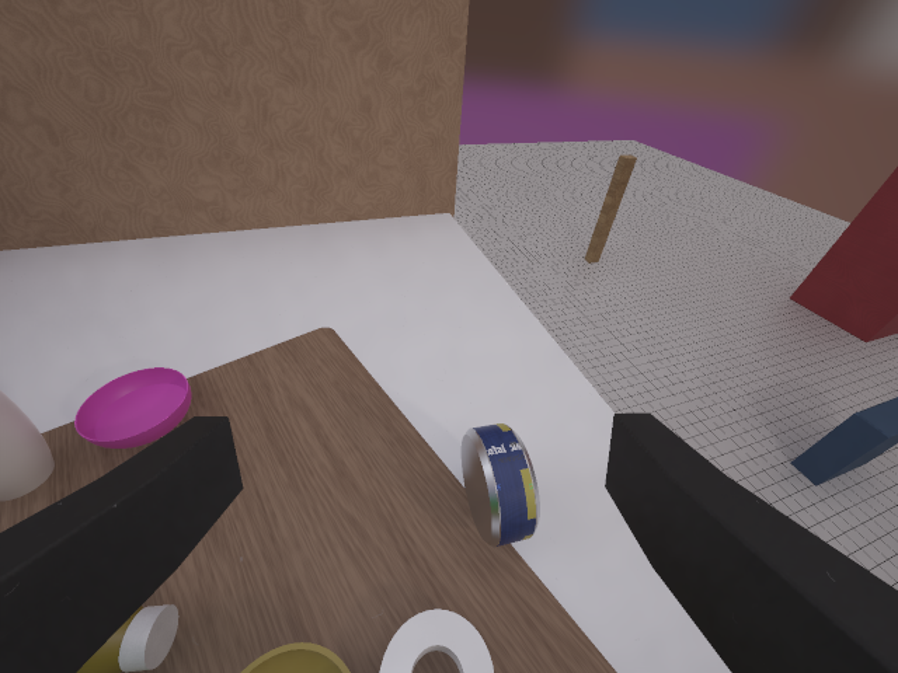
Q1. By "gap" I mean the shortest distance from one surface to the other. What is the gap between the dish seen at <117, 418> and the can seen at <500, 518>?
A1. Roughly 26.4 centimetres

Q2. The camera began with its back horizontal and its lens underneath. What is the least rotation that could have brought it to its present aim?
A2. Roughly 49 degrees

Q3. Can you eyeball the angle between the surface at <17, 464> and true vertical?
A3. Roughly 8 degrees

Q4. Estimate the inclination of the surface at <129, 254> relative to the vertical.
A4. Roughly 90 degrees

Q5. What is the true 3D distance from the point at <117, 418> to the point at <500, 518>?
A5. Roughly 36.7 centimetres

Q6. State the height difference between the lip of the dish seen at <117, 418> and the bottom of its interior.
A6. Roughly 1.8 centimetres

